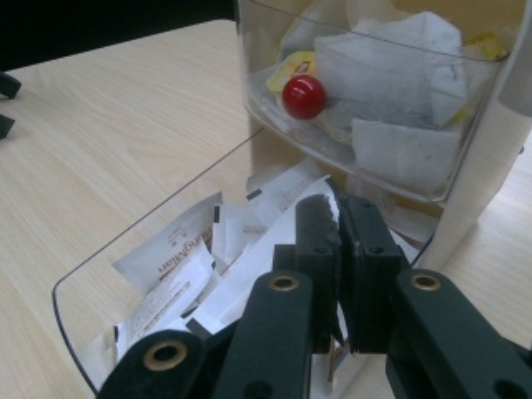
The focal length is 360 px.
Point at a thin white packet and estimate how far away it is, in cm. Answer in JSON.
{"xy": [271, 200], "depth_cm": 21.1}
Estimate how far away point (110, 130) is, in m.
0.37
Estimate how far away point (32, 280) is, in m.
0.24
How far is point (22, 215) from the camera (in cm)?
27.9
